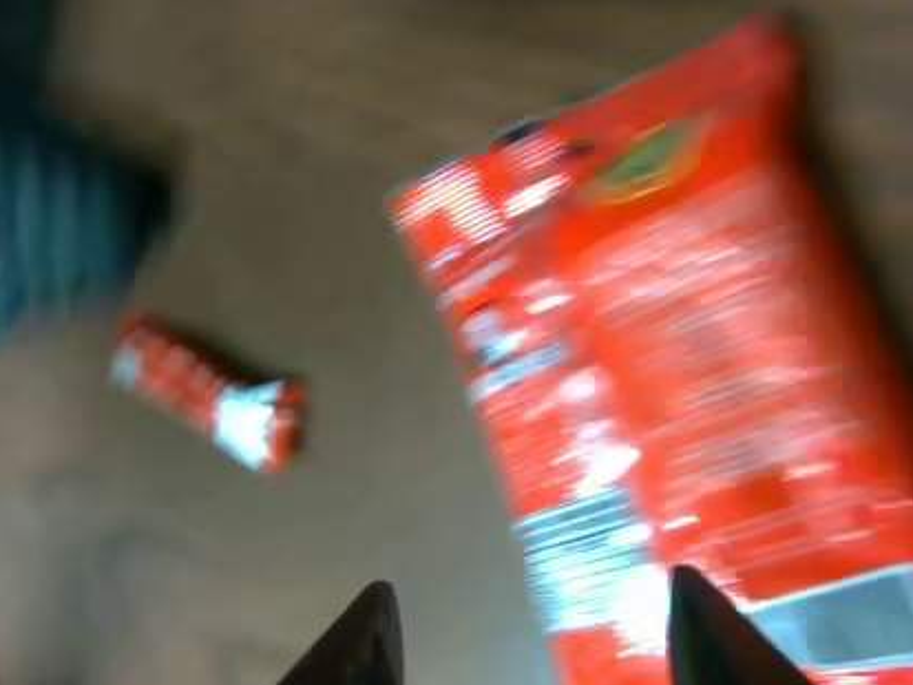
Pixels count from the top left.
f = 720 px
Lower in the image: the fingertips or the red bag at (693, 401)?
the fingertips
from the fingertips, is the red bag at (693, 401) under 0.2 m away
yes
